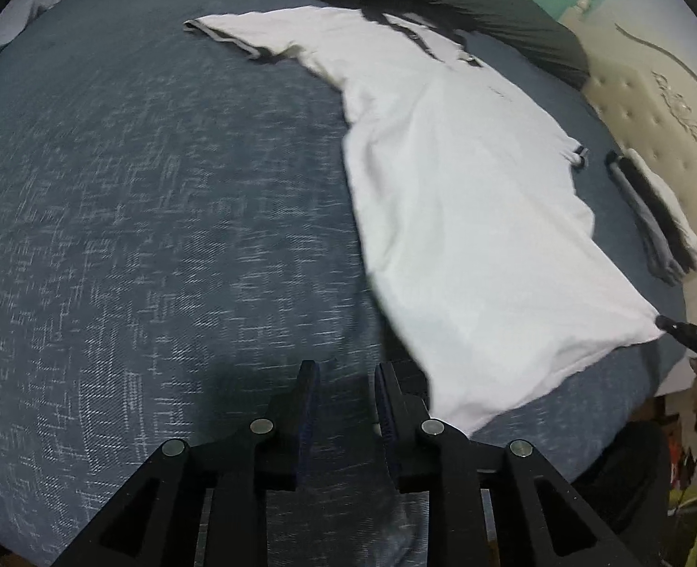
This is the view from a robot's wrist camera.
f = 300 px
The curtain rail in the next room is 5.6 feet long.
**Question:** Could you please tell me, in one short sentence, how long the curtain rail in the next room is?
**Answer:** The curtain rail in the next room is 5.6 feet long.

**Question:** I need the actual distance from the spot near (465, 213) to the surface at (537, 428), not the on-screen one. In mm, please.
**Answer:** Close to 204 millimeters.

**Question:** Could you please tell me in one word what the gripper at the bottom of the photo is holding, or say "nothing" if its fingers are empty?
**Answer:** Nothing

**Question:** What's the range from the camera to the surface at (537, 428)? In mm, please.
**Answer:** 196 millimeters.

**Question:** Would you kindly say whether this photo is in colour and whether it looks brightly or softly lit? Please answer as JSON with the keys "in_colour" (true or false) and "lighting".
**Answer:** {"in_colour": true, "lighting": "soft"}

**Question:** Give the range difference of the spot near (465, 213) relative to the surface at (194, 444). In mm, please.
**Answer:** Around 124 millimeters deeper.

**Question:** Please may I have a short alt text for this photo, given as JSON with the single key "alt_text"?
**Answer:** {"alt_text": "A white garment spread across a dark patterned bed cover, with a black robot gripper in the foreground."}

**Question:** Report the depth value at the surface at (222, 78). In mm, please.
**Answer:** Around 212 millimeters.

